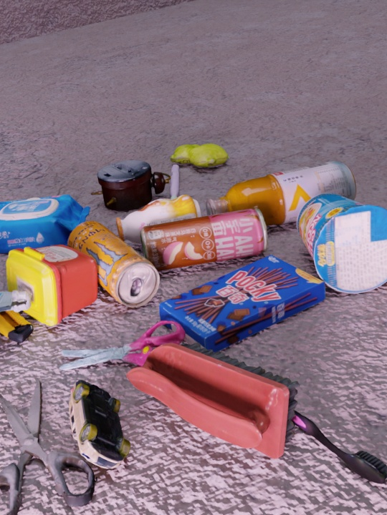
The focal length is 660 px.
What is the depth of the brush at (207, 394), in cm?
55.4
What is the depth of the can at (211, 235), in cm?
80.1
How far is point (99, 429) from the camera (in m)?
0.54
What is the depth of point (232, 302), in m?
0.69
